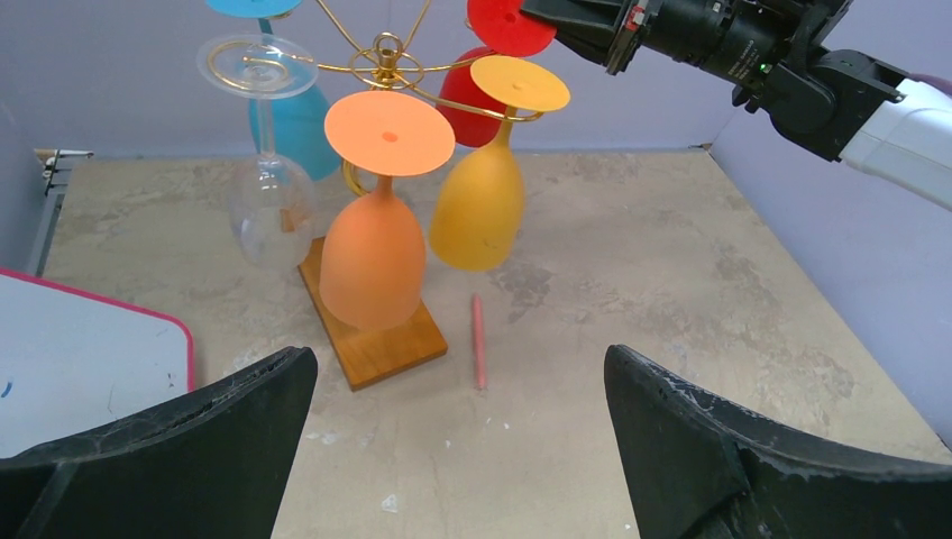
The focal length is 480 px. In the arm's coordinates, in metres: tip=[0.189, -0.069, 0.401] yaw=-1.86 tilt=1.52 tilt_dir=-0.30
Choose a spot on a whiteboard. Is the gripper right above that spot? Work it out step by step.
Whiteboard: pixel (93, 353)
Spot straight below the gripper: below the image
Gap right in the image ≈ -0.269 m
Gap up in the image ≈ 0.133 m
Image right, in the arm's axes = (cos(yaw), sin(yaw)) = (cos(-1.86), sin(-1.86)) = (-0.285, -0.958)
Image up, in the arm's axes = (-sin(yaw), cos(yaw)) = (0.958, -0.285)
Move = gap right × image right + gap up × image up = -0.269 × (-0.285, -0.958) + 0.133 × (0.958, -0.285) = (0.204, 0.220) m
New position = tip + move = (0.189, -0.069) + (0.204, 0.220) = (0.393, 0.151) m
Distance to move = √(0.204² + 0.220²) = 0.300 m
Lined up (within 0.02 m)? 0.300 ≥ 0.02, so no
